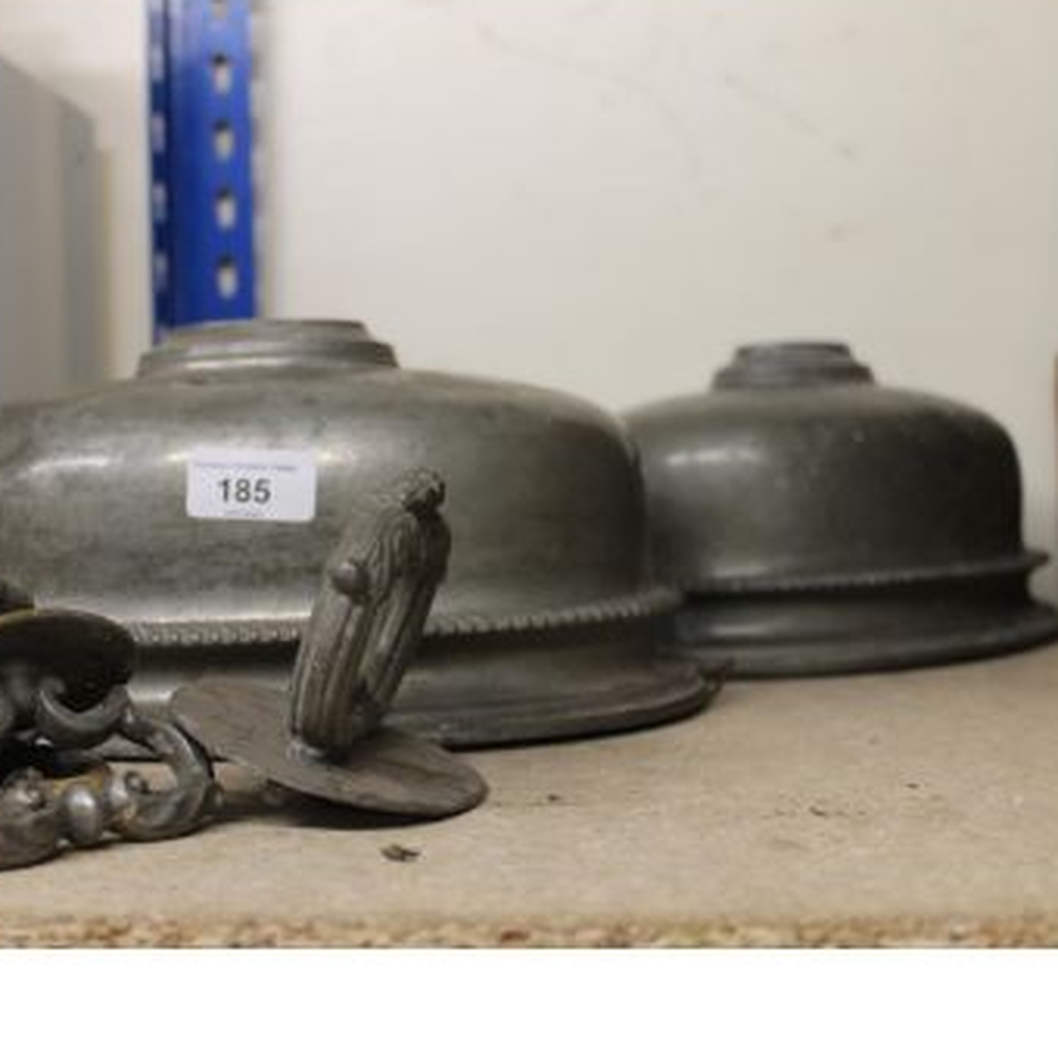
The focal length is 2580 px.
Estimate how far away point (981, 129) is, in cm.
153.0
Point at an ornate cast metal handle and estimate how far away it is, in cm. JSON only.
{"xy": [48, 801], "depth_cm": 91.2}
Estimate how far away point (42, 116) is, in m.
1.482
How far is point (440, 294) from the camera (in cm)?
154.0
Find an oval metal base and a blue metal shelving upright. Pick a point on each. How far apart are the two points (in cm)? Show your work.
Oval metal base: pixel (328, 779), depth ≈ 93.9 cm
Blue metal shelving upright: pixel (200, 154), depth ≈ 152.5 cm
Gap in the image plane ≈ 31.4 cm
Depth gap = 152.5 - 93.9 = 58.6 cm
Straight-line distance = √(gap in the image plane² + depth gap²) = √(31.4² + 58.6²) = 66.5 cm
